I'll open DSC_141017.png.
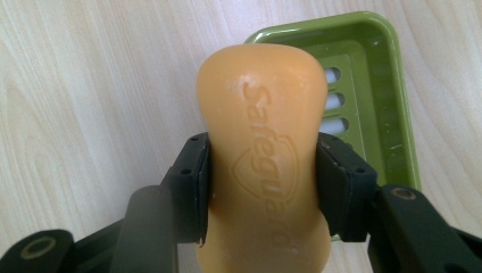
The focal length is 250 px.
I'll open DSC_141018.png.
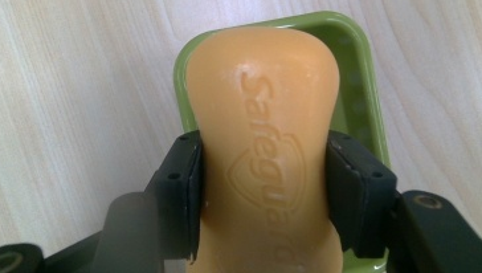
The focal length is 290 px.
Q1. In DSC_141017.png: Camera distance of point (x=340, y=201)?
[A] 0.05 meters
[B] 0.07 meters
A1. [B] 0.07 meters

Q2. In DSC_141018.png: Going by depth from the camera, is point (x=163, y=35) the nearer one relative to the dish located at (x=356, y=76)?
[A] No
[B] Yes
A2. [A] No

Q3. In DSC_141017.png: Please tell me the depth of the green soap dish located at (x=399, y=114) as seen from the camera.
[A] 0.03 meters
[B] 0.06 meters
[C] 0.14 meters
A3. [C] 0.14 meters

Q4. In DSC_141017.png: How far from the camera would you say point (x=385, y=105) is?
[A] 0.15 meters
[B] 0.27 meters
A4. [A] 0.15 meters

